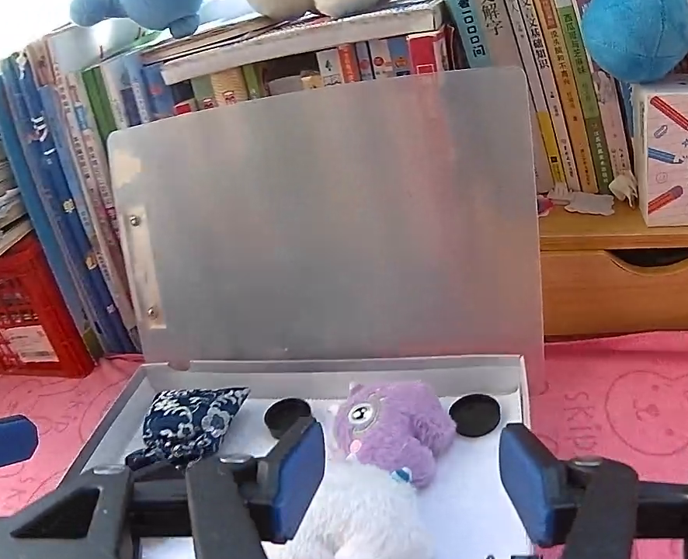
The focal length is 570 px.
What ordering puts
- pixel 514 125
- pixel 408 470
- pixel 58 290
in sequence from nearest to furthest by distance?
pixel 408 470 → pixel 514 125 → pixel 58 290

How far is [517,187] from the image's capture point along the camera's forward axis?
0.341 meters

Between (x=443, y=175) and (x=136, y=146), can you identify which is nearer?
(x=443, y=175)

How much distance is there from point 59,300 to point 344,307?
27.4 cm

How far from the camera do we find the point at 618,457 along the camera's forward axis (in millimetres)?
308

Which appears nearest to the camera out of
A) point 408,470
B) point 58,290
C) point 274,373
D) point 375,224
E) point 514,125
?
point 408,470

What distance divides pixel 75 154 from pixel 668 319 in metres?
0.469

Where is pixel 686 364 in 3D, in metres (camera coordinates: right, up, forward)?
(0.240, -0.060, 0.354)

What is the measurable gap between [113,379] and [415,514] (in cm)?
33.0

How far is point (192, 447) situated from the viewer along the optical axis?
35.7 centimetres

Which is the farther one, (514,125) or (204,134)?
(204,134)

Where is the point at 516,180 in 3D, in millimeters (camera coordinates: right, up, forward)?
(104, 61, 340)

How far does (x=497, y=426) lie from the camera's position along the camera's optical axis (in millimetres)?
348

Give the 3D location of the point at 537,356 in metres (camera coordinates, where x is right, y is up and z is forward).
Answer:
(0.127, -0.051, 0.365)

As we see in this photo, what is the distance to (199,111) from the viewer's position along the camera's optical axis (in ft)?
1.285

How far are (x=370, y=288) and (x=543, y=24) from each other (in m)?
0.222

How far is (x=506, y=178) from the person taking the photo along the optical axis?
1.120 ft

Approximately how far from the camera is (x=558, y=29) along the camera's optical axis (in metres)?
0.357

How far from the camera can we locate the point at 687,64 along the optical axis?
327mm

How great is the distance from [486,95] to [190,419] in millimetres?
281

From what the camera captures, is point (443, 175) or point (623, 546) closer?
point (623, 546)

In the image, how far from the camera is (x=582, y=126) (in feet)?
1.276

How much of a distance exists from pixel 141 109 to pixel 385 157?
7.72 inches
